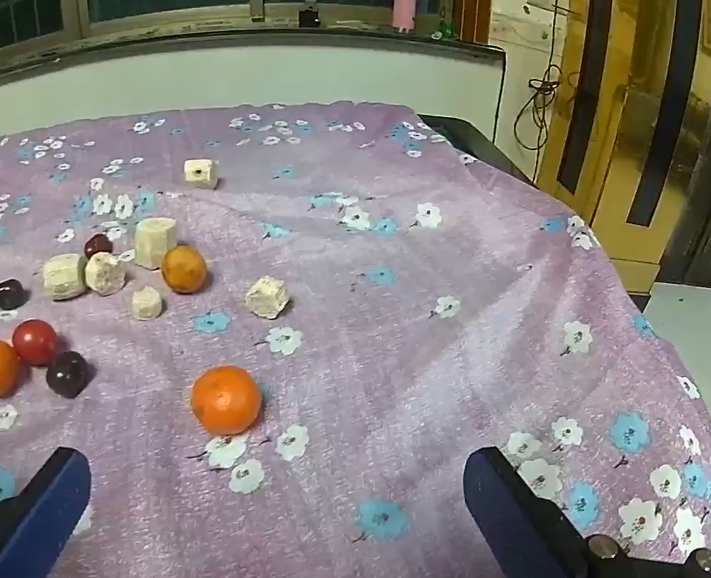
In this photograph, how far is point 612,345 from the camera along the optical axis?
24.4cm

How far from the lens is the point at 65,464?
78mm

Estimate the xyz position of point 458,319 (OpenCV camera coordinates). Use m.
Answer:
(0.067, 0.018, 0.281)

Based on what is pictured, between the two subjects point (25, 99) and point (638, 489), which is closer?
point (638, 489)

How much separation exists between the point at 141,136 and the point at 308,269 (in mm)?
421

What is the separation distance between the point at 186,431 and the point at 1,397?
4.84 inches

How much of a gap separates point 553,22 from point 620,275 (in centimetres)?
84.6

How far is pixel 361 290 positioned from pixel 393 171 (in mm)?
195

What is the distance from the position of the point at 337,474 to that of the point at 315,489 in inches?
0.49

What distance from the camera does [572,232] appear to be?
0.35 meters

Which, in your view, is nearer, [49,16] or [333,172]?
[333,172]

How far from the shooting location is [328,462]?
0.639 ft

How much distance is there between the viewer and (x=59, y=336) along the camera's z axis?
0.24 metres

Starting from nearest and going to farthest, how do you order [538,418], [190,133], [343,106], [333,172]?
[538,418] < [333,172] < [190,133] < [343,106]

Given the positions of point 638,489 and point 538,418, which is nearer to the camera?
point 638,489

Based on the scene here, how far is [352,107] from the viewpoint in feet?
2.12

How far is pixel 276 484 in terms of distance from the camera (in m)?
0.18

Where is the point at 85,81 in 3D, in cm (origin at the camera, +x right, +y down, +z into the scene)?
(-80.4, -68.0, 108.4)

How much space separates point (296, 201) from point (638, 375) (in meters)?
0.30

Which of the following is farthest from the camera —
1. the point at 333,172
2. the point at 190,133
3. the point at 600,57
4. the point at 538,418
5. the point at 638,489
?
the point at 600,57

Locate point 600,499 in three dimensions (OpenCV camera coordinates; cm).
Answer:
(12.8, 9.9, 17.8)

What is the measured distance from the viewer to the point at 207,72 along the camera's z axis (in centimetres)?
115.6

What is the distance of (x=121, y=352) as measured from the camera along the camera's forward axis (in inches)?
9.20
